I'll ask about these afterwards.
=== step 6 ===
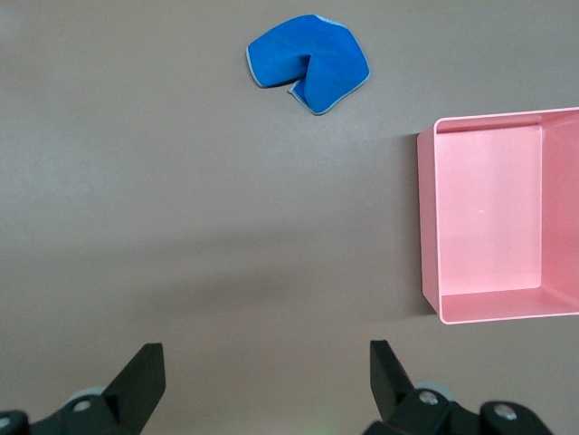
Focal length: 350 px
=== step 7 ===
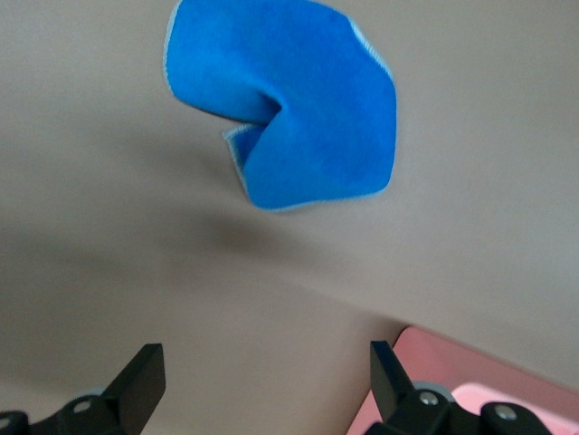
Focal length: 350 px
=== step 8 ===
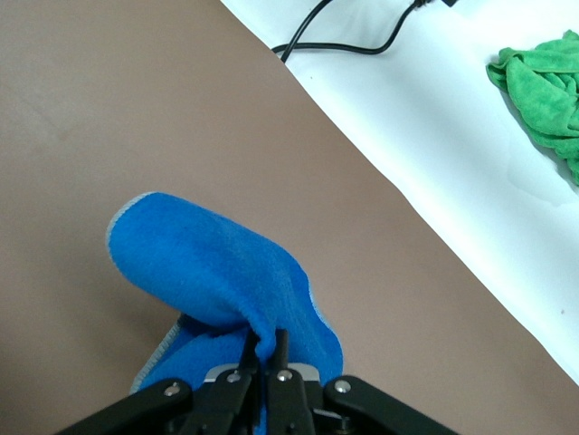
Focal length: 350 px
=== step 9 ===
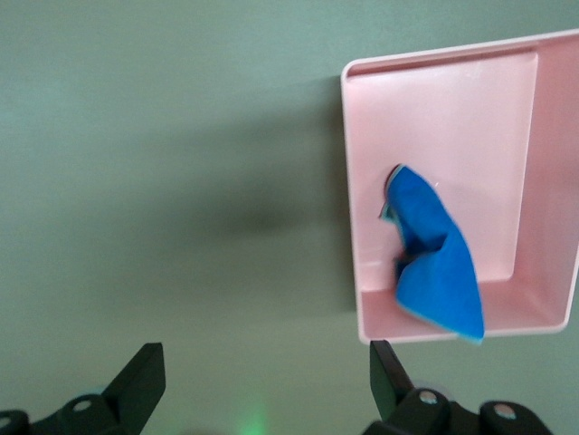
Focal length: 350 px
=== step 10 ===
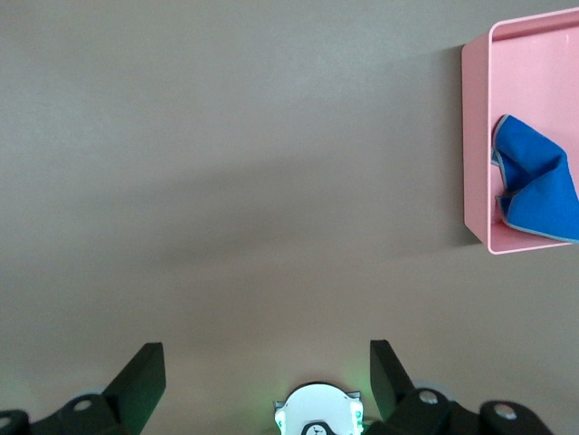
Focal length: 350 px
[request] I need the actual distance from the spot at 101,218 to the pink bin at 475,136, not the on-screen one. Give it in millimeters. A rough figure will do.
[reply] 650 mm
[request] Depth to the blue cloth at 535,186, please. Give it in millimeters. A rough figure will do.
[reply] 518 mm
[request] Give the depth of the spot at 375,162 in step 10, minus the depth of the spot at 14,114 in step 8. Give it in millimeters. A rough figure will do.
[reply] 296 mm
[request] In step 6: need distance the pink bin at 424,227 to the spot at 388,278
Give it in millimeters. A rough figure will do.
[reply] 115 mm
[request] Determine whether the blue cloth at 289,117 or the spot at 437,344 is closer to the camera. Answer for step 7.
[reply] the blue cloth at 289,117
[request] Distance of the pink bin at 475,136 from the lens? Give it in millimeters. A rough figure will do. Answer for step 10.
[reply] 529 mm
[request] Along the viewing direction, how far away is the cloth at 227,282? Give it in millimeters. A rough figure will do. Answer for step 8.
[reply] 164 mm
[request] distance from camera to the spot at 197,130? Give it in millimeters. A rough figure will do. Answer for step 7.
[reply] 281 mm
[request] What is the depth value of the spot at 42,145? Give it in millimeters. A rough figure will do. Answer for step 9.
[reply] 470 mm
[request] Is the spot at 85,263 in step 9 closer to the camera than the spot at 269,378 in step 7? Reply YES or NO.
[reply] NO
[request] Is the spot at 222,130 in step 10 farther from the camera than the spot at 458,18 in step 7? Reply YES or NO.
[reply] YES
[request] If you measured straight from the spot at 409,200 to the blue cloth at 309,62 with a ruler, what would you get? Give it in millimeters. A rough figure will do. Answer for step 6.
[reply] 294 mm
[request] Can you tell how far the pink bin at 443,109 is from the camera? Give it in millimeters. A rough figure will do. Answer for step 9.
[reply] 425 mm
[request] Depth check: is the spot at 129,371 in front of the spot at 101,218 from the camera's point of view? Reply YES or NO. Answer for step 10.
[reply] YES
